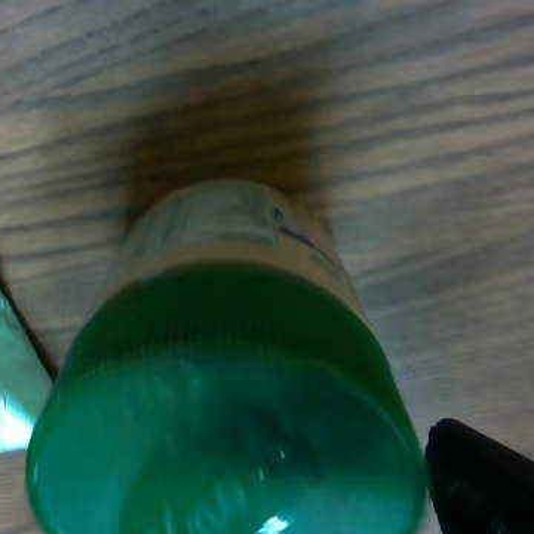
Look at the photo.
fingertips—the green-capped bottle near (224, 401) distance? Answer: about 3.0 centimeters
